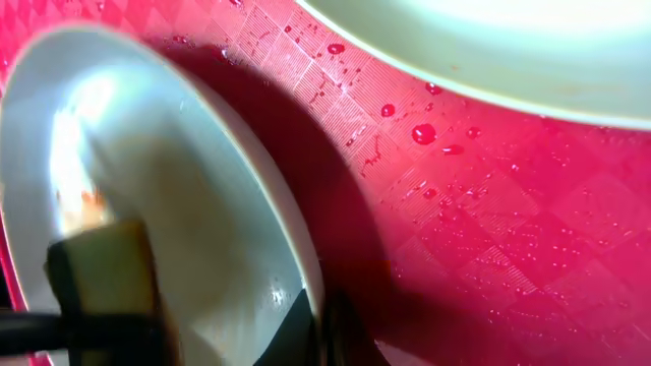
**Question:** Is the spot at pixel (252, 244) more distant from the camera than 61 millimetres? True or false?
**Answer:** true

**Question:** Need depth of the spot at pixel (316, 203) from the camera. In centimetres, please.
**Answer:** Estimated at 9 centimetres.

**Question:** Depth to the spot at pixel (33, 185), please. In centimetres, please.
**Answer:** It's roughly 15 centimetres from the lens.

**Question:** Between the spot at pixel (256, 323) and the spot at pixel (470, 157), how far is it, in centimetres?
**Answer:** That's roughly 8 centimetres.

